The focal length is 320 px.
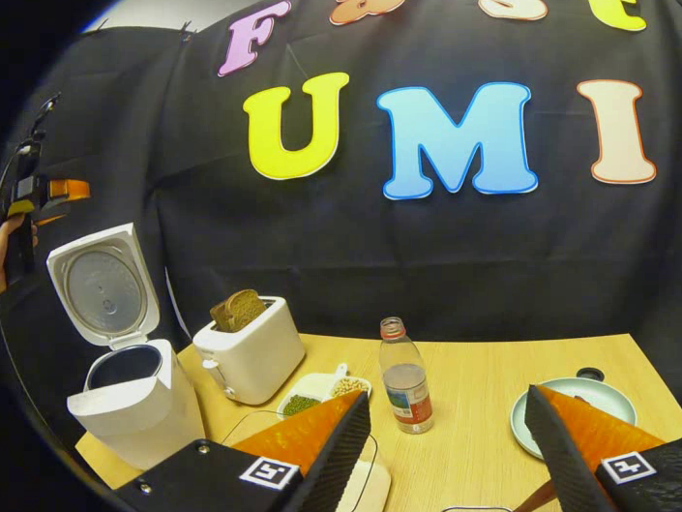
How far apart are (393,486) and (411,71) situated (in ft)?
2.906

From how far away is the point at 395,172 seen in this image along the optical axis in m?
0.669

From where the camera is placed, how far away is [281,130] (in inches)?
30.14

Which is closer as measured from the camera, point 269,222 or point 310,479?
point 310,479

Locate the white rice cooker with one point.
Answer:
(134, 407)

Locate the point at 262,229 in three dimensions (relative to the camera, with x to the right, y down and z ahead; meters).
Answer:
(-0.225, -0.081, 0.854)

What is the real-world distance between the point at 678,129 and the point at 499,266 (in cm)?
62.6

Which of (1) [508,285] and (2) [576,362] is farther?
(1) [508,285]

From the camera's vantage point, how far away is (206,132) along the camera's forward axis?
852mm

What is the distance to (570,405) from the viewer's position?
8.9 centimetres

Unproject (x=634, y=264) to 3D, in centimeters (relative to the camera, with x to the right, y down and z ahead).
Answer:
(65.0, 1.9, 46.8)

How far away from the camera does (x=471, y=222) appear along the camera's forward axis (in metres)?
0.623

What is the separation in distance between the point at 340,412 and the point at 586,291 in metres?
0.695

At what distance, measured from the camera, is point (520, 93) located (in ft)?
1.658

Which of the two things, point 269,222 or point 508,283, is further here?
point 269,222

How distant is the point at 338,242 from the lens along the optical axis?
0.769m

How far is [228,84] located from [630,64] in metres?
1.127

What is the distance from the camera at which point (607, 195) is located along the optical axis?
0.471m
